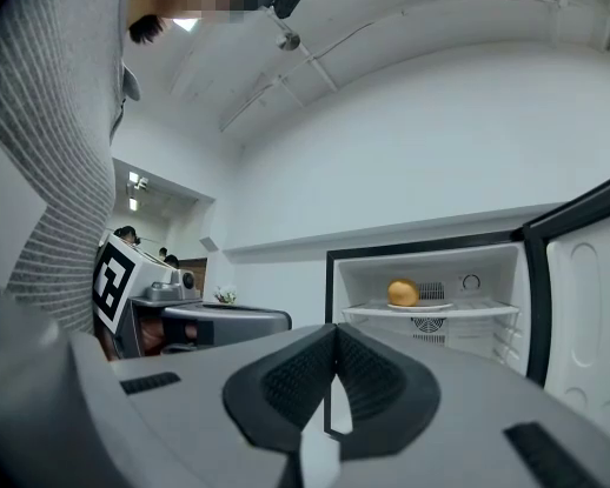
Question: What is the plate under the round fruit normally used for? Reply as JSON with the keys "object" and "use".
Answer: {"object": "plate", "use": "holding or serving food"}

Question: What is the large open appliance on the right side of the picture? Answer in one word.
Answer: Fridge

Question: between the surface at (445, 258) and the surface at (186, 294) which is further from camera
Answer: The more distant is the surface at (445, 258).

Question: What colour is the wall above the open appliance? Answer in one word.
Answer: White

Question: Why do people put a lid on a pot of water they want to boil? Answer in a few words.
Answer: To heat it faster

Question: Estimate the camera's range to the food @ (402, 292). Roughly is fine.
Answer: Roughly 319 mm.

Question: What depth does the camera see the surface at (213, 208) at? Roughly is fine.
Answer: I'd say 2382 mm.

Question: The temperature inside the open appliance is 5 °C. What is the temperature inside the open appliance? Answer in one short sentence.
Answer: The temperature inside it is 5 °C.

